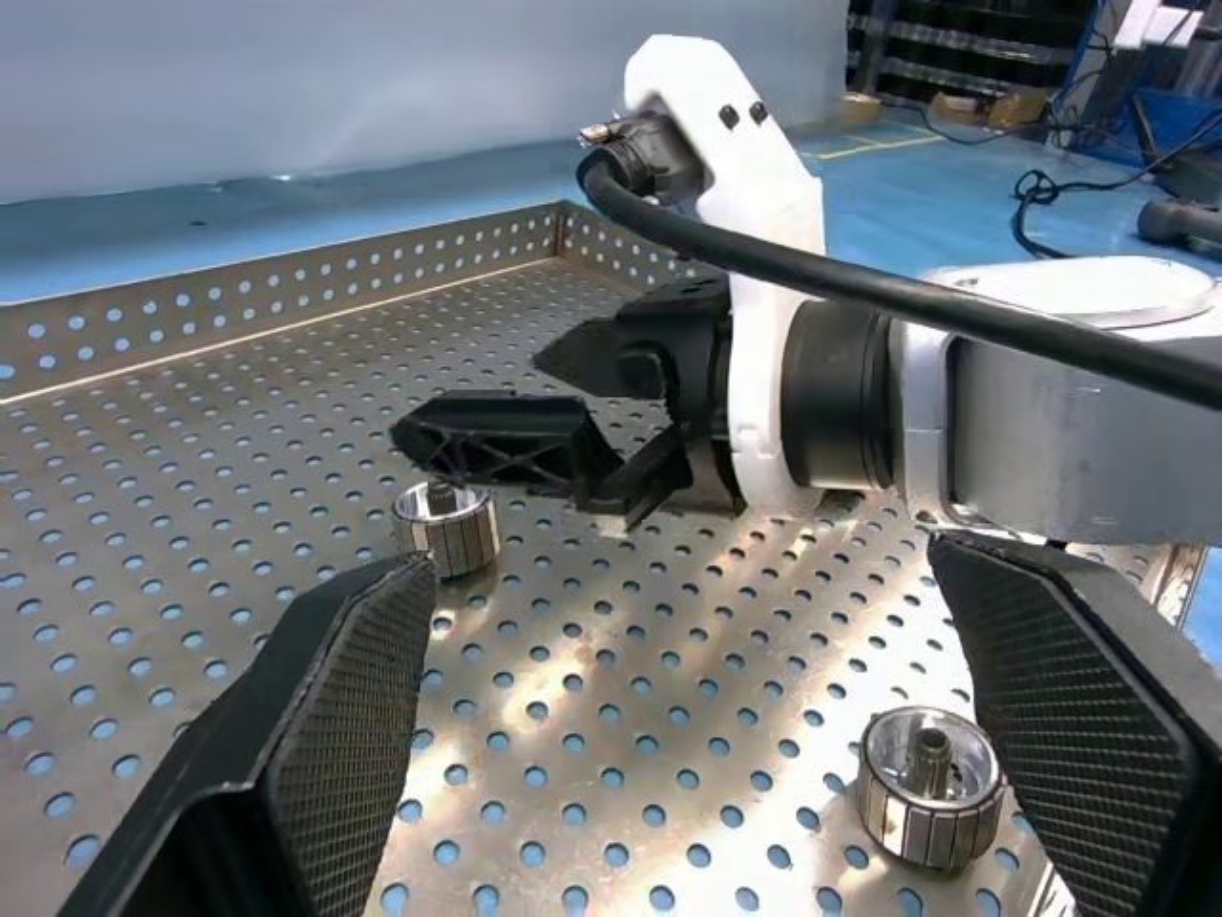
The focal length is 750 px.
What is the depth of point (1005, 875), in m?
0.19
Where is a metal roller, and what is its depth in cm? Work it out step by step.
Position in the image: (443, 520)
Edges: (397, 536), (495, 522)
Apparent size = sqrt((495 - 397)^2 + (536 - 522)^2) = 99 px
Physical size: about 3.5 cm
Depth = focal length * physical size / apparent size = 750 * 3.5 / 99 = 26.5 cm
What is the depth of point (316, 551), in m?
0.26
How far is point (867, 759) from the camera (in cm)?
19.8
